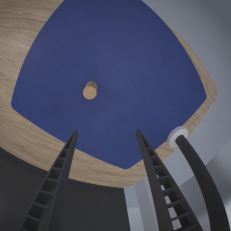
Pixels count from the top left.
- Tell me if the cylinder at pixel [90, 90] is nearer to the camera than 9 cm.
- no
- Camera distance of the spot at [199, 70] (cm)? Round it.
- 25 cm
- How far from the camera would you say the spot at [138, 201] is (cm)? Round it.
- 104 cm
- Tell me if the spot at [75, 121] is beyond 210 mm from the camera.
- yes
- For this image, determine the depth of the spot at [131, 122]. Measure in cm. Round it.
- 31 cm
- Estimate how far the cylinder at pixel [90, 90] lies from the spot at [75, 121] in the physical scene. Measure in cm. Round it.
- 12 cm
